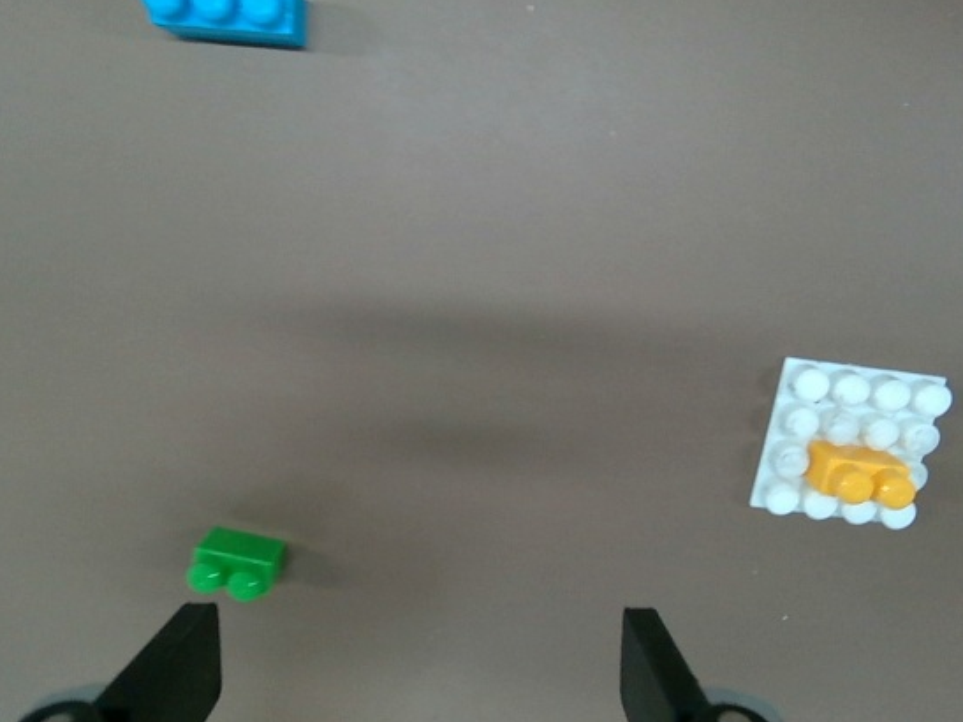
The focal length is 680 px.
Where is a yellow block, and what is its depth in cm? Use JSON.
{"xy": [854, 474], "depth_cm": 49.7}
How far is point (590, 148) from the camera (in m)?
0.50
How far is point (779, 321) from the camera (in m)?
0.53
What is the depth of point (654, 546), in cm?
57.4
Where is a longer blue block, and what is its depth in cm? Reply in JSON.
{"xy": [212, 7], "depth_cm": 43.1}
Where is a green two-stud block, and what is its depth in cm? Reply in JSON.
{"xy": [233, 559], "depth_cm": 54.4}
